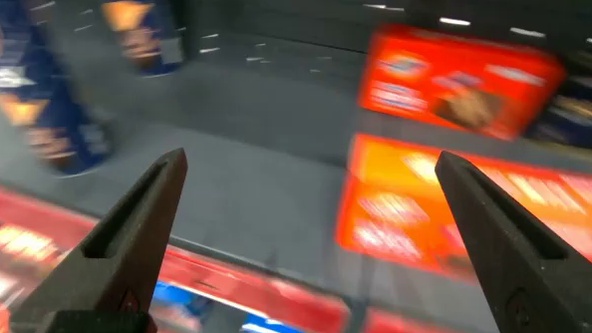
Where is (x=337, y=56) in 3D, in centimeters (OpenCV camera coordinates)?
(6.1, -16.3, 48.4)

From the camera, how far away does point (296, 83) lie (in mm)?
449

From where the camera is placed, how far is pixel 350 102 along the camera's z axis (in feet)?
1.397

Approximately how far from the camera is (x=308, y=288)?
27.5 cm

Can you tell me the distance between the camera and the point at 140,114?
1.329 ft

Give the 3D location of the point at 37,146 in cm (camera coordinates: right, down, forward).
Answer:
(-24.8, -2.0, 30.6)

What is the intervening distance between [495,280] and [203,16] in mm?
552

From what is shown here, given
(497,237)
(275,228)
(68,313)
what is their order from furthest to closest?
(275,228), (497,237), (68,313)

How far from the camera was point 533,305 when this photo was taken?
0.074 metres

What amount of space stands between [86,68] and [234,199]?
332 millimetres

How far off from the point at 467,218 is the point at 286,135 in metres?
0.296

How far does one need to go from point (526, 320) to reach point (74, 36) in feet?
2.169

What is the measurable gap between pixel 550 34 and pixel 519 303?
1.491 feet

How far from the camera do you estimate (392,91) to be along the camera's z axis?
16.26 inches

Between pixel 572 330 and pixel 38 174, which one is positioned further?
pixel 38 174

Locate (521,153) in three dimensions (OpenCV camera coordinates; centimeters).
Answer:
(27.1, -1.6, 39.4)

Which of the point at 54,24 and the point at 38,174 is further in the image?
the point at 54,24

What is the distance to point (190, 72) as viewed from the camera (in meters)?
0.462

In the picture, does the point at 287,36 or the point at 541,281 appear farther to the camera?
the point at 287,36

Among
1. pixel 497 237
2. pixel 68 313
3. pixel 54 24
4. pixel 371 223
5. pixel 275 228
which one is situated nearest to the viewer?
pixel 68 313

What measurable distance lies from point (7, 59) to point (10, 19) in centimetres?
3.0

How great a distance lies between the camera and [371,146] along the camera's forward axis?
239 millimetres

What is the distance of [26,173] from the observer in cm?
34.1
